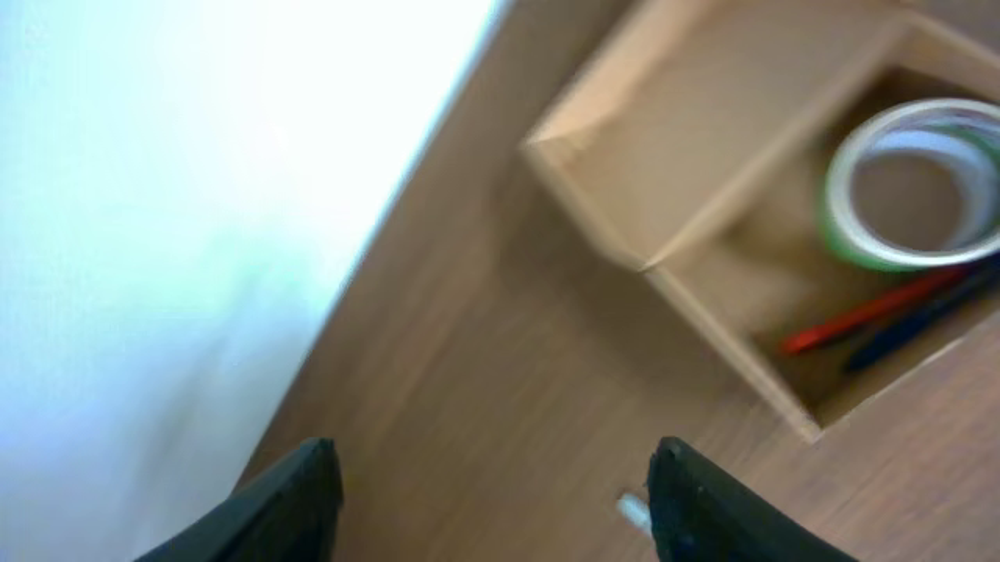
Ignoring sideways offset, the blue pen at (935, 309) is ahead of the fingertips along the tool axis by 21 cm.
In the left-right direction, the blue pen at (935, 309) is displaced from the claw by 28 cm to the right.
